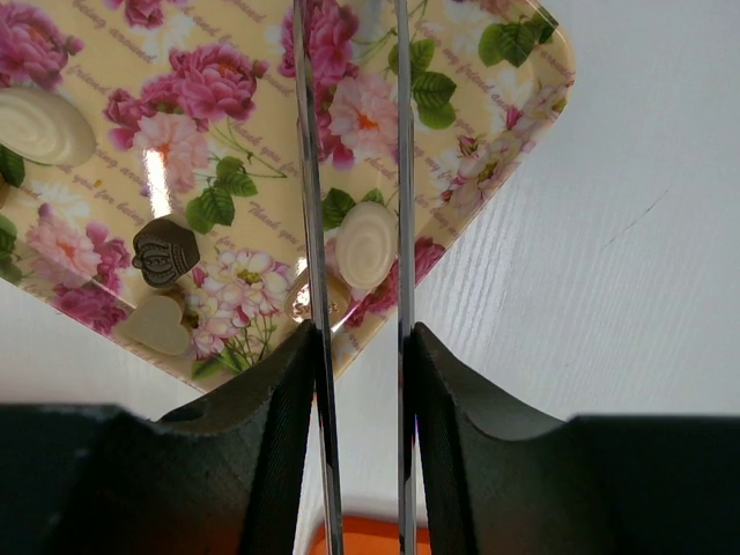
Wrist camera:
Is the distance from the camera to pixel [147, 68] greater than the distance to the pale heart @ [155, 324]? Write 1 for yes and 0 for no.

0

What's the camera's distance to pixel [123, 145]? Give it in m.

0.182 m

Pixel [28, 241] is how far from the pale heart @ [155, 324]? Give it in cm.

6.7 cm

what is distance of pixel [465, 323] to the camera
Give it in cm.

22.0 cm

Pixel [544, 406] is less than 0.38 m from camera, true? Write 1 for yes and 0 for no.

1

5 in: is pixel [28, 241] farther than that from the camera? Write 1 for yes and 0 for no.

1

